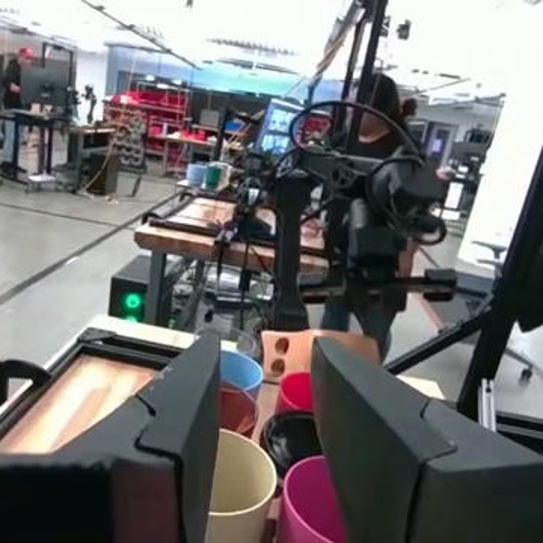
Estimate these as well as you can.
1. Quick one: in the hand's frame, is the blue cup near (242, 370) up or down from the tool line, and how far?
For the arm to point straight at the blue cup near (242, 370), its up/down shift in the gripper frame is 7.6 in down.
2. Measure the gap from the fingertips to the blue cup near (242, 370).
The fingertips are 14.6 in from the blue cup near (242, 370).
